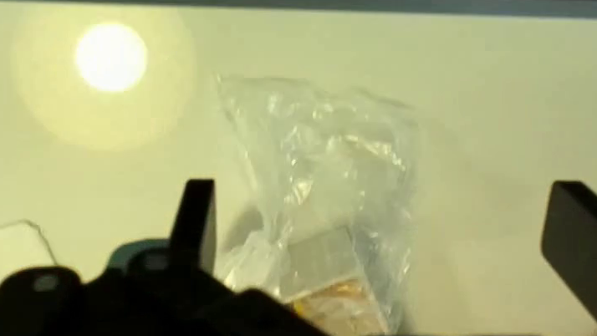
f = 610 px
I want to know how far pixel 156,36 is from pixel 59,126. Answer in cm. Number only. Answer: 9.6
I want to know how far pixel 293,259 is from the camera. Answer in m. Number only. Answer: 0.426
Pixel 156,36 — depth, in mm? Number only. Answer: 405
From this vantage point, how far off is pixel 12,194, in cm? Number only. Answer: 44.0
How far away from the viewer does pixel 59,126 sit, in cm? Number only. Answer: 42.3
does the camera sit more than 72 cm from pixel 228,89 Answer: No
